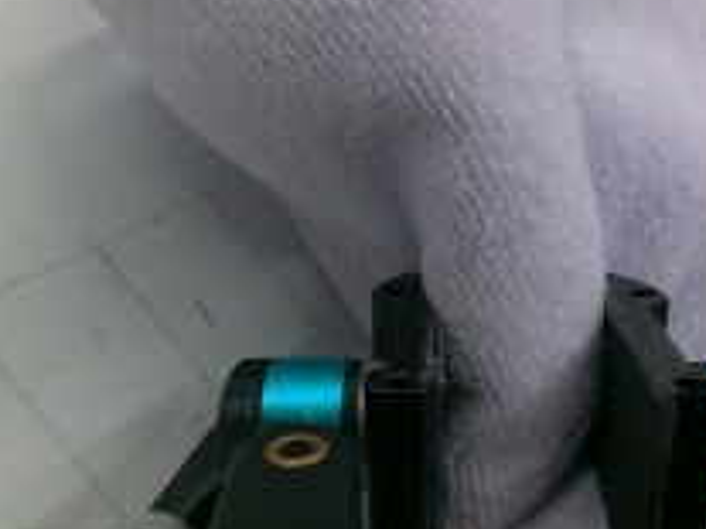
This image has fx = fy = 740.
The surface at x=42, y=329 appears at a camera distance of 0.101 m.
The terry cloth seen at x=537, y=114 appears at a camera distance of 0.079 m.
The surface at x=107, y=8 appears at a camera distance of 0.091 m.
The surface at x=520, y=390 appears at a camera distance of 0.080 m.
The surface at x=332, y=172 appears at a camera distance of 0.085 m.
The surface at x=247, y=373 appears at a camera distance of 0.080 m.
